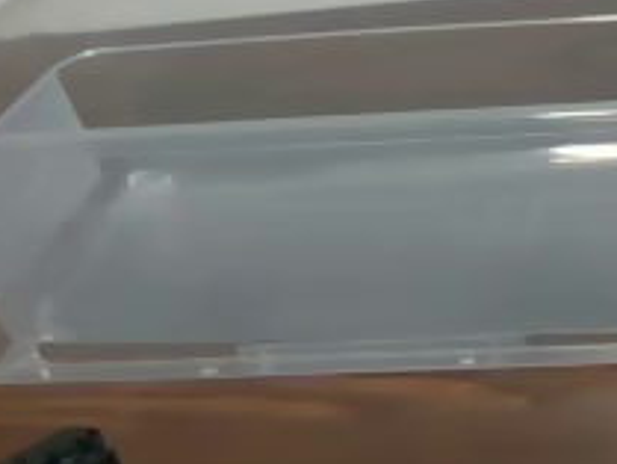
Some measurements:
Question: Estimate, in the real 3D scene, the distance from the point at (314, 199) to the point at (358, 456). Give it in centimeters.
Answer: 8.5 cm.

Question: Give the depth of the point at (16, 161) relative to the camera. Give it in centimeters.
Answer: 34.1 cm.

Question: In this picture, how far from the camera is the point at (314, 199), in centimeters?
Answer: 31.7 cm.

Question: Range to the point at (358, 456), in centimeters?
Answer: 32.5 cm.

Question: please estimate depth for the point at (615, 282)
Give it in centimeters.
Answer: 31.4 cm.

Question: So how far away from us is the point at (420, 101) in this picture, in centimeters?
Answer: 39.8 cm.

